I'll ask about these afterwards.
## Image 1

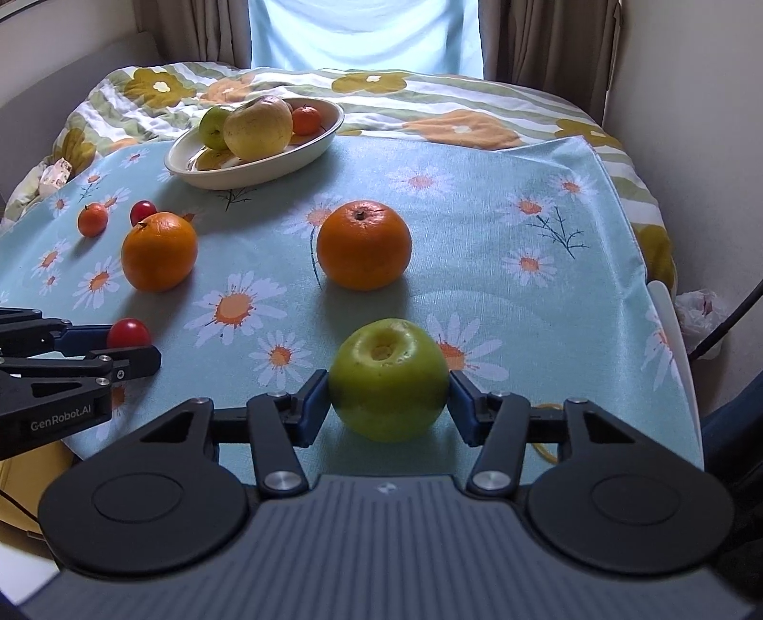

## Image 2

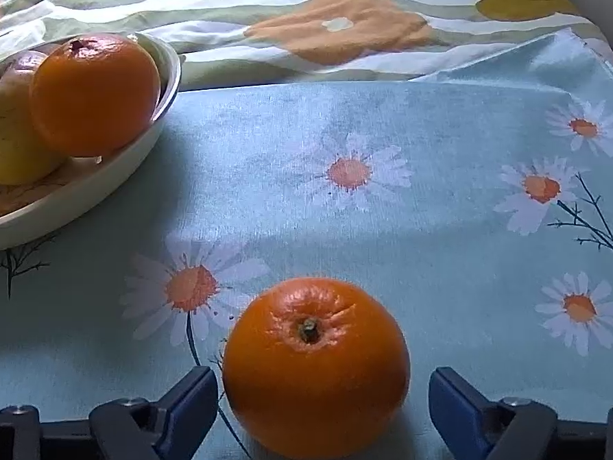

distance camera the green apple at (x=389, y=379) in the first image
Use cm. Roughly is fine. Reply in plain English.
About 12 centimetres from the camera.

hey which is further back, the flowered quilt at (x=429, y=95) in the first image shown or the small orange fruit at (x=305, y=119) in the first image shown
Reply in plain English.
That would be the flowered quilt.

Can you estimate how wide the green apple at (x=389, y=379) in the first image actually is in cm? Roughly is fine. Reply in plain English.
That'd be about 4 centimetres.

